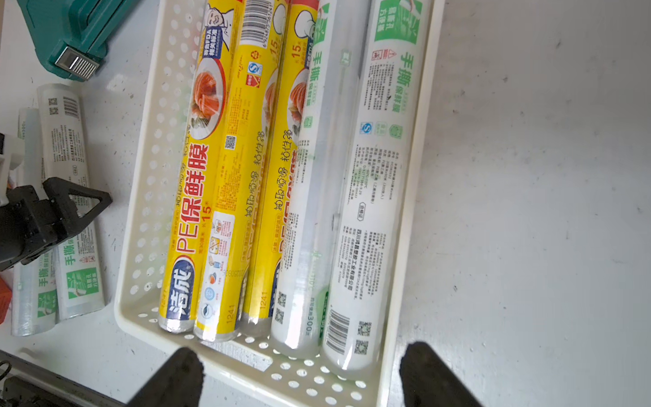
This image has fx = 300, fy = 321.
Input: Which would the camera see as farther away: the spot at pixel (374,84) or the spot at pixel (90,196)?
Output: spot at pixel (90,196)
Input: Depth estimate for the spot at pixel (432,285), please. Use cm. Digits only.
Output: 27.0
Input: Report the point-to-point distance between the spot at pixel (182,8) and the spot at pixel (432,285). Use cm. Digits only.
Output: 34.9
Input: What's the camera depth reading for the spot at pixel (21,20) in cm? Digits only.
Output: 46.7
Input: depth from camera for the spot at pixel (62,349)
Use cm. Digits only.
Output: 40.0
